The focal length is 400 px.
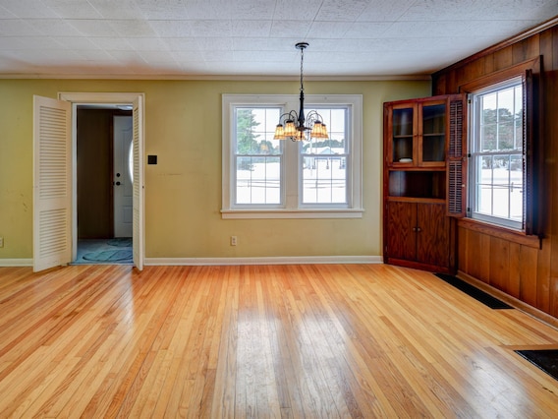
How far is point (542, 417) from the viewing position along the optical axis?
208 centimetres

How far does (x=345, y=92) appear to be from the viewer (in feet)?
17.9

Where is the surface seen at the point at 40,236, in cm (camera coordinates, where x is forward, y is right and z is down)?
(491, -301, 34)

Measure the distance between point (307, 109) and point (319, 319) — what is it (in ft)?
10.1

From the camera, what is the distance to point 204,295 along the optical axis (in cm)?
407

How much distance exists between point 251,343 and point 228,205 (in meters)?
2.73

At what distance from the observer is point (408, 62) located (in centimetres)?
476

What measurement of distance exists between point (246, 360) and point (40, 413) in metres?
1.20

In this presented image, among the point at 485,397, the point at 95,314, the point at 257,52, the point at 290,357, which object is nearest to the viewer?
the point at 485,397

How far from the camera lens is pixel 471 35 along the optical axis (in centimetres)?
383

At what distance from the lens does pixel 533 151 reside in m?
3.60

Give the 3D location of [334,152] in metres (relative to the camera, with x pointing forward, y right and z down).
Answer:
(5.52, 0.77, -0.79)

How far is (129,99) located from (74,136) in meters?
0.94

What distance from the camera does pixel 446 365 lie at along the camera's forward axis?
8.64 feet

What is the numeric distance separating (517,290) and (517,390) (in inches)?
70.9

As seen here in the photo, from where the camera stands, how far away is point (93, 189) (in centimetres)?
726

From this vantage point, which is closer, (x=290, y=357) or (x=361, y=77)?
(x=290, y=357)

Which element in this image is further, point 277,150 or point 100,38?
point 277,150

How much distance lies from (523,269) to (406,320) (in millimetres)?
1305

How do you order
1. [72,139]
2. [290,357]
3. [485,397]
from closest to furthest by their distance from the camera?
[485,397], [290,357], [72,139]

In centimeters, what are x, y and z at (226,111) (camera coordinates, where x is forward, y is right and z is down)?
(532, -71, -132)

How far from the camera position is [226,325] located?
329cm

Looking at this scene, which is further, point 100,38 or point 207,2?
point 100,38
